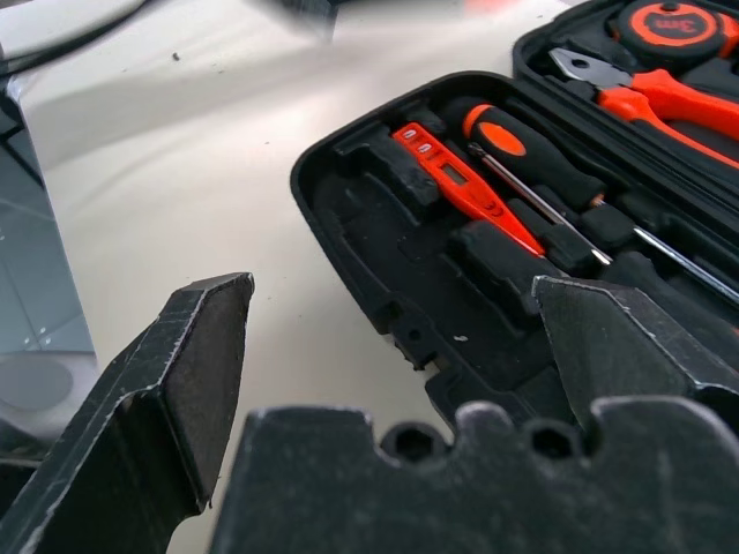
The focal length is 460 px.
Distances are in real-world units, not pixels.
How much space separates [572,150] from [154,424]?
8.85 inches

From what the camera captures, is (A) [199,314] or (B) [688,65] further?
(B) [688,65]

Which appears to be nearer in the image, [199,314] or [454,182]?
[199,314]

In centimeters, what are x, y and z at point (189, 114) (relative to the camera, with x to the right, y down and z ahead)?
(-11.8, -10.8, 30.6)

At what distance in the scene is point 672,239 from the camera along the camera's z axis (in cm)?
19.8

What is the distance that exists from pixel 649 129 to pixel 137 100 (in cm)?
32.4

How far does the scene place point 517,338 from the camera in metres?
0.189

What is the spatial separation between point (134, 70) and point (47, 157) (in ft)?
0.314

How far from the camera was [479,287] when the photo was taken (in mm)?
203

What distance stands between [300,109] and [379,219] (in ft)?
0.341

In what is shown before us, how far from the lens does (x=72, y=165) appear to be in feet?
0.974

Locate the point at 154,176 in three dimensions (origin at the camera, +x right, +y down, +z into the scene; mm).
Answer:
(-128, -60, 277)

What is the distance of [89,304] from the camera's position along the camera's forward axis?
0.230 meters

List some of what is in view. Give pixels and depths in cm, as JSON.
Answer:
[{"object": "slim orange screwdriver", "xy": [463, 184], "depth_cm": 22.2}]

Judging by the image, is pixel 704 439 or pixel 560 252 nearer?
pixel 704 439

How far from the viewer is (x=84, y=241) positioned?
0.256 m

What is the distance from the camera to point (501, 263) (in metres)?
0.193

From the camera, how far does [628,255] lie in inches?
7.22
